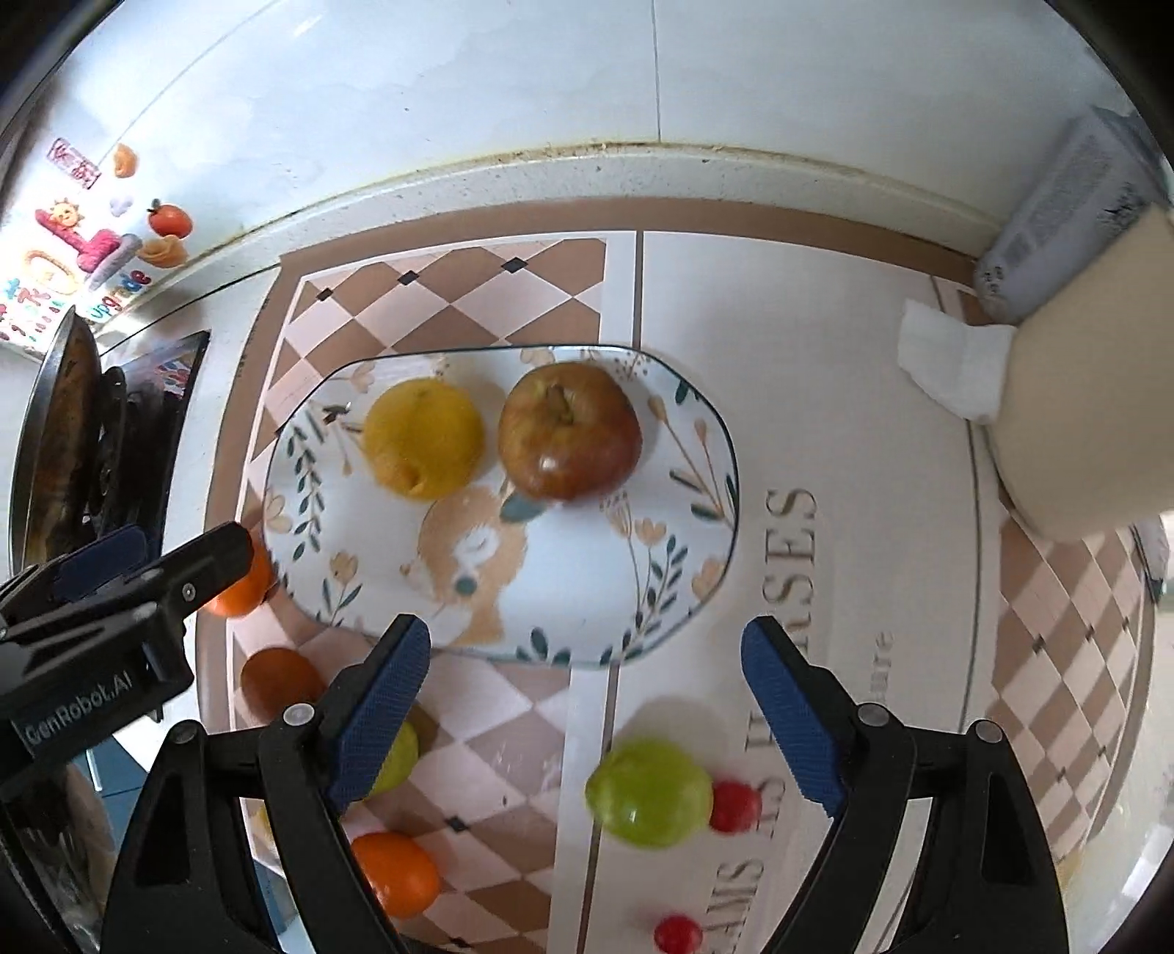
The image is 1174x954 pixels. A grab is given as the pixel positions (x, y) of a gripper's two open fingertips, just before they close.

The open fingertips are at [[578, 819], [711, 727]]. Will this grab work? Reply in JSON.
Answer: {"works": true}

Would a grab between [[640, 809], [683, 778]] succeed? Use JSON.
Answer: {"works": false, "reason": "too_narrow"}

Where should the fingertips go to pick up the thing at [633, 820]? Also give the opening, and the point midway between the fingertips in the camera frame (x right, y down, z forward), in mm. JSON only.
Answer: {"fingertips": [[568, 784], [729, 778]], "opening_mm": 81, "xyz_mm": [32, 141, 190]}

